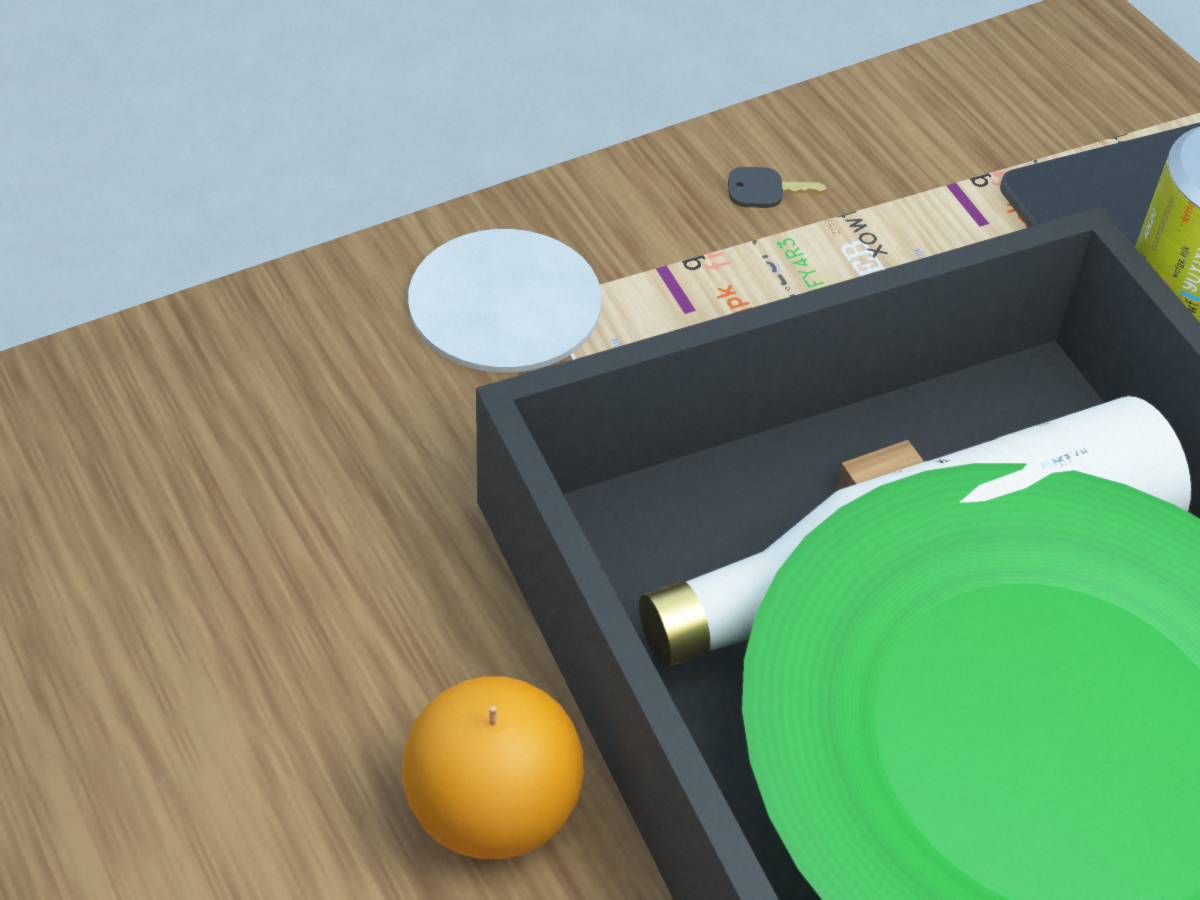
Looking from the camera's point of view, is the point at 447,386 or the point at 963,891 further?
the point at 447,386

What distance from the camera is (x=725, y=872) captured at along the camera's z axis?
61.8 centimetres

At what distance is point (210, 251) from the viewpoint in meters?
1.99

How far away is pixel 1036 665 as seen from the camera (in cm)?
70.6

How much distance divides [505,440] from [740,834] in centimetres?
19.0

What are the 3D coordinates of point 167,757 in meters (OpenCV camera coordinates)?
(-0.168, 0.119, 0.721)

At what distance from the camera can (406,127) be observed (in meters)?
2.13

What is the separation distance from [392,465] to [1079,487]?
293 millimetres

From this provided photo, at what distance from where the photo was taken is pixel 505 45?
2235mm

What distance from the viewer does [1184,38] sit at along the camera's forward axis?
90.62 inches

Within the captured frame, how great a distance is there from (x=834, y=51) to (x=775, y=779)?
5.663 feet

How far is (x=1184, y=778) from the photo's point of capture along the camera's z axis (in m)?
0.68

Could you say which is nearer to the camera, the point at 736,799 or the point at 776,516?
the point at 736,799

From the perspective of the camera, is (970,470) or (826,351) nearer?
(970,470)

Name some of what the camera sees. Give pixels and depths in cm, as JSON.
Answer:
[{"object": "coaster", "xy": [504, 300], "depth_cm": 88.0}]

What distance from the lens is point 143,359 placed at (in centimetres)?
85.3

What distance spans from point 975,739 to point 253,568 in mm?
305

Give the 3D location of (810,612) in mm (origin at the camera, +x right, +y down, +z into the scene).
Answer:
(79, 61, 699)
